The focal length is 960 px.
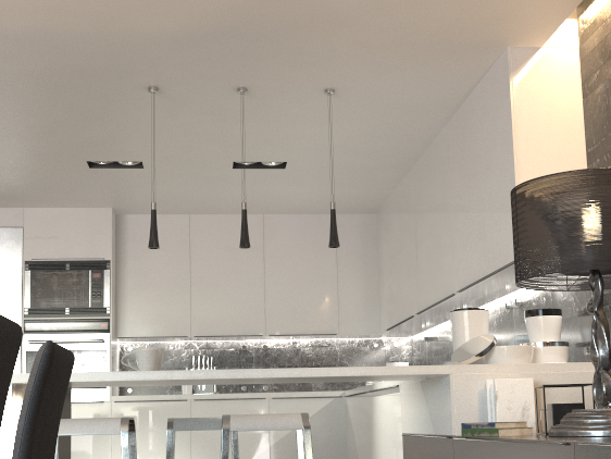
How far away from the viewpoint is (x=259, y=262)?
7.98 m

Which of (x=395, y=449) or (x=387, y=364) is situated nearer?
(x=395, y=449)

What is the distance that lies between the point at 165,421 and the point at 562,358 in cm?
382

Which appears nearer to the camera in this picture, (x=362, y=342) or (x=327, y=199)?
(x=327, y=199)

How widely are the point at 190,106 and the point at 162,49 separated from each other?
0.81m

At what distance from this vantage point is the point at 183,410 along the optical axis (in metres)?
7.43

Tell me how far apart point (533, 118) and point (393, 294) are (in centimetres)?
310

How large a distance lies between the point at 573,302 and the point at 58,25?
2.70 metres

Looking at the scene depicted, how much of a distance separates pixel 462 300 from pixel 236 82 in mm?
1948

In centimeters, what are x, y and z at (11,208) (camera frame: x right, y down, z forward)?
(-233, -16, 762)

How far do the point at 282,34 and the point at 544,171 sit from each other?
1366 millimetres

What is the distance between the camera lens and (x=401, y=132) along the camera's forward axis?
19.3ft

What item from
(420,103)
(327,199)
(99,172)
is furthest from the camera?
(327,199)

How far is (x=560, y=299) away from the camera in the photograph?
15.6ft

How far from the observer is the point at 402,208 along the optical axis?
23.1 ft

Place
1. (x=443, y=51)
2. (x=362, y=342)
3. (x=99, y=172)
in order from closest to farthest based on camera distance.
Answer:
(x=443, y=51)
(x=99, y=172)
(x=362, y=342)

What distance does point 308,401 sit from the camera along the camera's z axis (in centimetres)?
754

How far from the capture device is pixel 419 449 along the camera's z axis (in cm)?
487

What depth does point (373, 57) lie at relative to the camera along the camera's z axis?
184 inches

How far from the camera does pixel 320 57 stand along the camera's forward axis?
15.3 feet

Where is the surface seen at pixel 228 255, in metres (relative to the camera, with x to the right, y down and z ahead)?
(-0.64, 0.22, 7.97)

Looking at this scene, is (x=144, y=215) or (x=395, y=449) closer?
(x=395, y=449)

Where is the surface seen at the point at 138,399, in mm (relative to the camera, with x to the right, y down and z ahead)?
(-1304, 1329, 7415)
